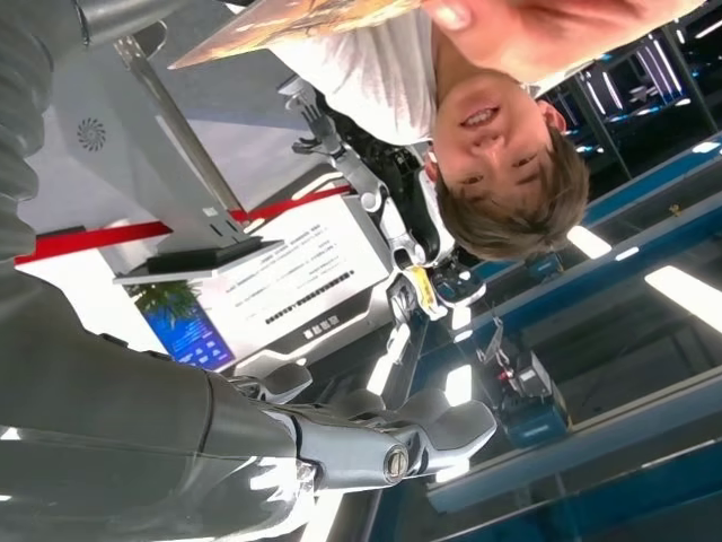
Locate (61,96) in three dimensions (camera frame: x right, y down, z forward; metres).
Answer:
(-0.839, -0.489, 1.359)

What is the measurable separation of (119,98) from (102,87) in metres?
0.051

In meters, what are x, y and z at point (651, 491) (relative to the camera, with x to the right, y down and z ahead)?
(1.192, 0.906, 1.958)

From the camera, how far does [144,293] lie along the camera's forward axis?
4067mm

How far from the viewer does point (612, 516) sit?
6.525 ft

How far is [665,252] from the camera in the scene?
3.517m

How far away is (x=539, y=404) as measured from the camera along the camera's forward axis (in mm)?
2154

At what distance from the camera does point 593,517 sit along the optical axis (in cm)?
202.7

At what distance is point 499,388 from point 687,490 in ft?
2.686

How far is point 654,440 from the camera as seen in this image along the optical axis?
2141 mm

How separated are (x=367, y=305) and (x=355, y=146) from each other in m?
4.776

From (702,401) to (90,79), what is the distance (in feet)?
8.404

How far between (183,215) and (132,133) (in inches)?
10.42

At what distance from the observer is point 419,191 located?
2026 millimetres

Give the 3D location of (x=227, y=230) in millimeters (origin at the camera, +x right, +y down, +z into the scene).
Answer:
(-391, -117, 1428)

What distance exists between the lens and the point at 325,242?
20.512 ft

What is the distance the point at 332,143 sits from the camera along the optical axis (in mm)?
1924
